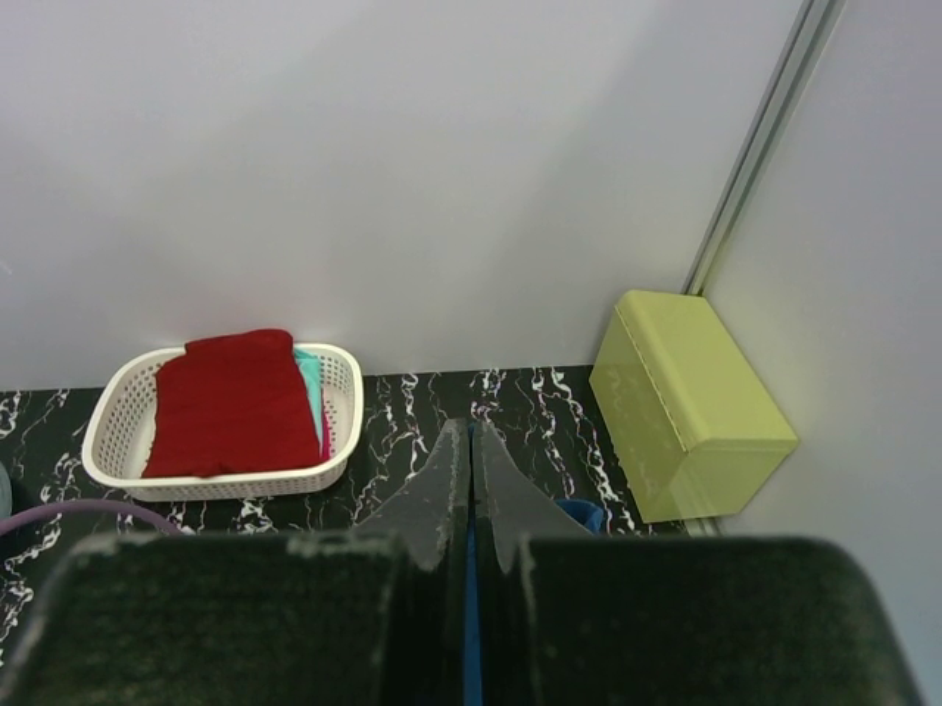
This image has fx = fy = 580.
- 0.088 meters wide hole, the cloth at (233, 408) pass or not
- no
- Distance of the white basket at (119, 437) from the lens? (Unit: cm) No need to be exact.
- 80 centimeters
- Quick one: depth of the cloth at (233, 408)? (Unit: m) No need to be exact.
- 0.84 meters
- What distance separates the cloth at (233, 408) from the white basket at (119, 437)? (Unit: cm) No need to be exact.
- 15 centimeters
